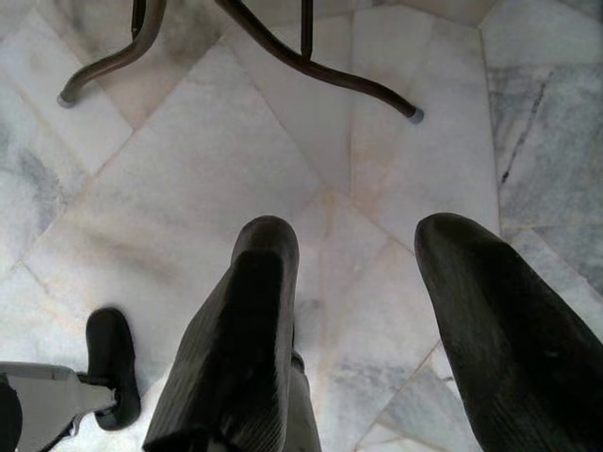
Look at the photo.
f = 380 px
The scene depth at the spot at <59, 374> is 0.425 m.
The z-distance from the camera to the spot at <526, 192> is 0.659 m.
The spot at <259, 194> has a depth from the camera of 0.655 m.
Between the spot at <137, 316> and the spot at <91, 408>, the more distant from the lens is the spot at <137, 316>.
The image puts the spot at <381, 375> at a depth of 0.626 m.
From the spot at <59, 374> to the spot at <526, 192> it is 0.738 m.
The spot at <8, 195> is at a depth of 0.658 m.
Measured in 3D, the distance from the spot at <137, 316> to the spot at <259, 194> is 0.291 m.
